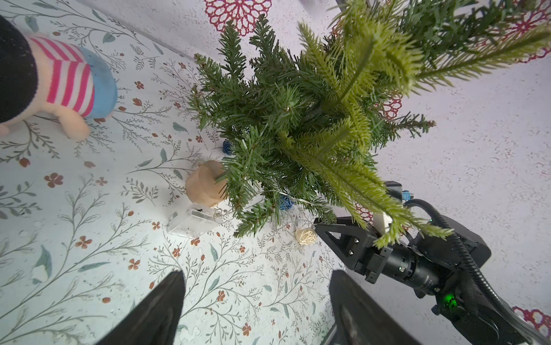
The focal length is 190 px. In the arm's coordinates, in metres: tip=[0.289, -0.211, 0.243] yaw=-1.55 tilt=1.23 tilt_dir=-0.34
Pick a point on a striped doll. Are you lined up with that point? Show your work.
Striped doll: at (56, 78)
Spot straight below the gripper: (124, 302)
Gap right in the image ≈ -0.156 m
Gap up in the image ≈ 0.193 m
Image right, in the arm's axes = (cos(yaw), sin(yaw)) = (cos(-1.55), sin(-1.55)) = (0.021, -1.000)
Image up, in the arm's axes = (-sin(yaw), cos(yaw)) = (1.000, 0.021)
Move = gap right · image right + gap up · image up = -0.156 · (0.021, -1.000) + 0.193 · (1.000, 0.021) = (0.190, 0.160) m
Target = tip + move = (0.289, -0.211) + (0.190, 0.160) = (0.479, -0.051) m
Distance to move = √(0.190² + 0.160²) = 0.248 m
Lined up (within 0.02 m)? 0.248 ≥ 0.02, so no
